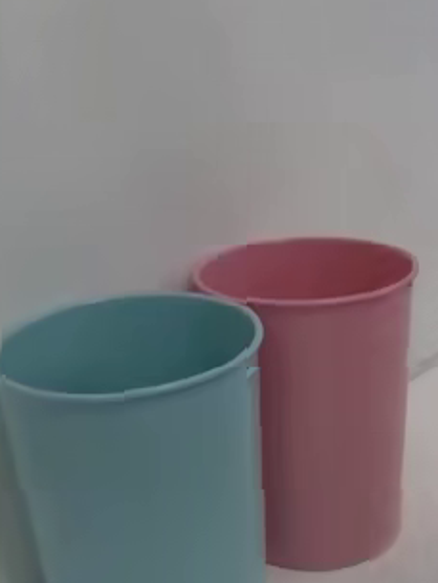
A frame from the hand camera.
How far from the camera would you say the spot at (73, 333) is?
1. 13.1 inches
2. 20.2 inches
2
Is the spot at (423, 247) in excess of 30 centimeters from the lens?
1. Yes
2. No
1
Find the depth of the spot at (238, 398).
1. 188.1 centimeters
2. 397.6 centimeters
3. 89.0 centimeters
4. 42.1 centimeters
4
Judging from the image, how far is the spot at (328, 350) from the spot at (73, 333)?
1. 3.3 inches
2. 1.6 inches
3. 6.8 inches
3
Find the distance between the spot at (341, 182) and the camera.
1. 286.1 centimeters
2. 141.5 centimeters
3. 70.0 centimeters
3
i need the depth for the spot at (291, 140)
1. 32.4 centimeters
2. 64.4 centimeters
2
